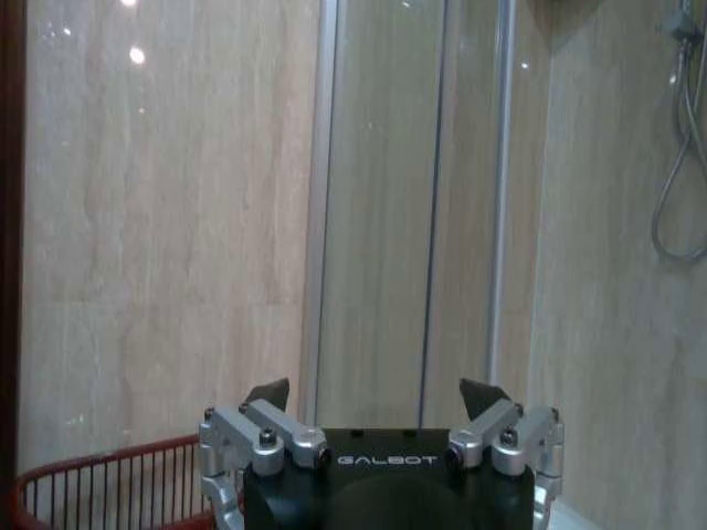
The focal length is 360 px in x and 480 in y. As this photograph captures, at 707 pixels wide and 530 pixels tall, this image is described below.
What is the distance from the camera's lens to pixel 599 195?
42.81 inches

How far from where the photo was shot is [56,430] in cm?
63.6

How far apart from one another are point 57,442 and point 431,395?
2.136 ft

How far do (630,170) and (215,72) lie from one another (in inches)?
43.67

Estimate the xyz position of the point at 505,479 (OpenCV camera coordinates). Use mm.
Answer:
(55, 58, 132)

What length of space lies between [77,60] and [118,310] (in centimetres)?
33.2

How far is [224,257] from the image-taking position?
0.751 metres

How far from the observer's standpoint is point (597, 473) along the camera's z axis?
3.392 feet

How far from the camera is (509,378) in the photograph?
120.3 cm

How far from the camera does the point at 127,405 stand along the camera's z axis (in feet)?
2.241

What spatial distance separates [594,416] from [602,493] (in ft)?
0.512

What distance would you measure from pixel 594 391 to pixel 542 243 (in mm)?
385

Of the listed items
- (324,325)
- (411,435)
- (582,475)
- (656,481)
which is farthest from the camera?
(582,475)

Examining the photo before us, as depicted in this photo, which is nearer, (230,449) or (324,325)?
(230,449)

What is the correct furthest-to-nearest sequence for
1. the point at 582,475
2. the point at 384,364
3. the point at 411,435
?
1. the point at 582,475
2. the point at 384,364
3. the point at 411,435

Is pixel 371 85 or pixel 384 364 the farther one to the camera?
pixel 371 85

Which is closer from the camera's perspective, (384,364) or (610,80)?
(384,364)

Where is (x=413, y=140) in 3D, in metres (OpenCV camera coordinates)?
(0.092, -0.154, 0.569)

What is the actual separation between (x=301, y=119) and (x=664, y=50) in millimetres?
989

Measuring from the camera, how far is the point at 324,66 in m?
0.812

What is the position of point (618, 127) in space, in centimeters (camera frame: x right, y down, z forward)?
(77.6, -31.7, 105.7)

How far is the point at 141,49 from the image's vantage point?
66.3cm

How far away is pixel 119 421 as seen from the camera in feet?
2.227
